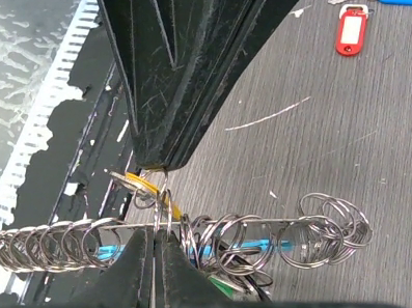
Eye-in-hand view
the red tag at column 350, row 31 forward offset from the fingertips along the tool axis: 265 mm
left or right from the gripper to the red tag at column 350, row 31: right
